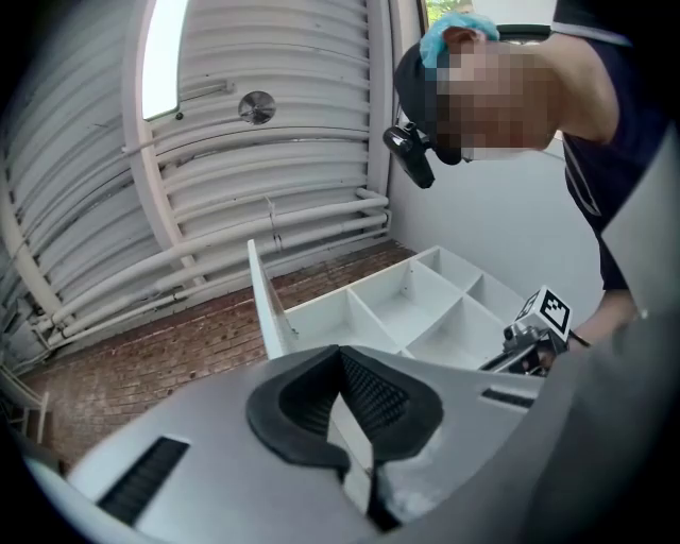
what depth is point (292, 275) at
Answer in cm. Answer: The depth is 122.3 cm.
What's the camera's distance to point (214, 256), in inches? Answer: Maybe 42.8 in.
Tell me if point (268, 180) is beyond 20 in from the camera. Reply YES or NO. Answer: YES
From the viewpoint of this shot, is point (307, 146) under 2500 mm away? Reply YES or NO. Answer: YES
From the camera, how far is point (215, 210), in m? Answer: Its depth is about 0.996 m.
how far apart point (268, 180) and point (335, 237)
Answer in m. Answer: Somewhere around 0.727 m.
